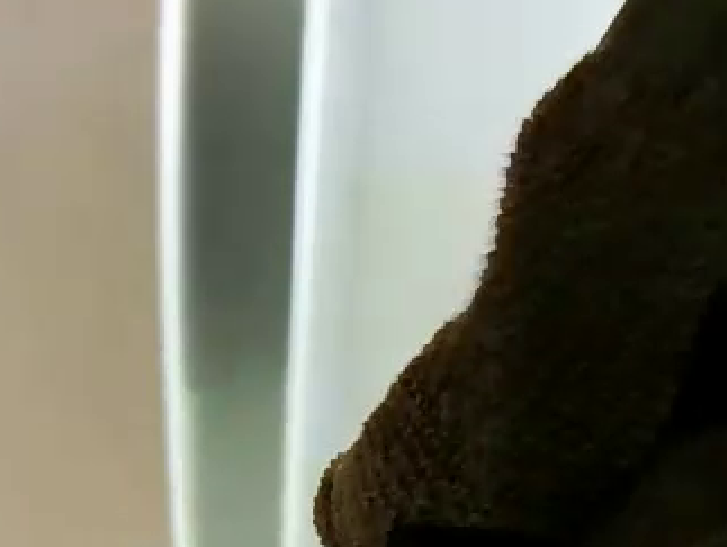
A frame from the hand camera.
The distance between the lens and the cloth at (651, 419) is 9.5 cm.
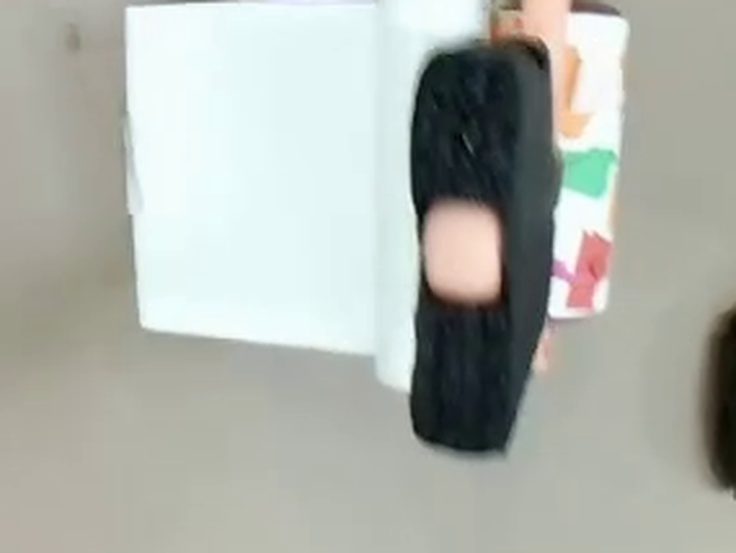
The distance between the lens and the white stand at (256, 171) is 26.9 cm.
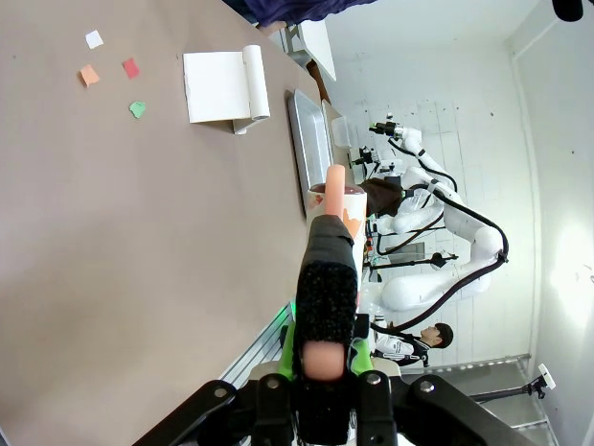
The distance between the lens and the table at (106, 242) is 28.6 cm.
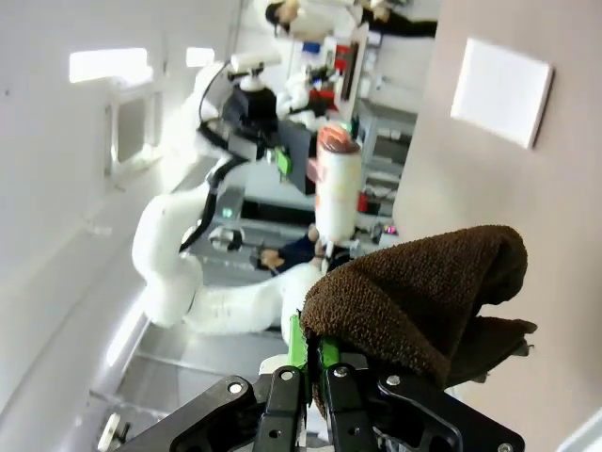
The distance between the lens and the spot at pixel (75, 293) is 212.8 cm.
